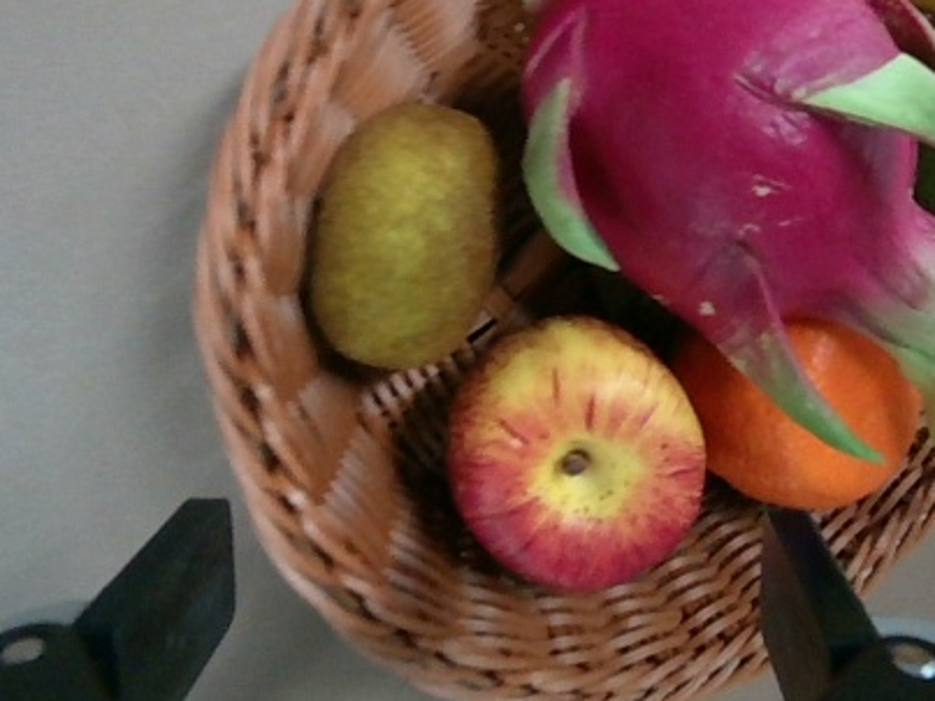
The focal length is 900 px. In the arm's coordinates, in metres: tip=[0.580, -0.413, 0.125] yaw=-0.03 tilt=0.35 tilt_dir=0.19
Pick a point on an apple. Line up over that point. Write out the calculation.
Apple: at (578, 451)
Going straight down, the gripper lands at: (393, 422)
Gap right in the image ~ 0.038 m
Gap up in the image ~ 0.001 m
Image right, in the arm's axes = (cos(yaw), sin(yaw)) = (cos(-0.03), sin(-0.03)) = (1.000, -0.030)
Image up, in the arm's axes = (-sin(yaw), cos(yaw)) = (0.030, 1.000)
Move = gap right * image right + gap up * image up = 0.038 * (1.000, -0.030) + 0.001 * (0.030, 1.000) = (0.038, 0.000) m
New position = tip + move = (0.580, -0.413) + (0.038, 0.000) = (0.618, -0.413) m
Length of the move = sqrt(0.038**2 + 0.000**2) = 0.038 m
Lined up before the move (within 0.02 m)? 0.038 >= 0.02, so no
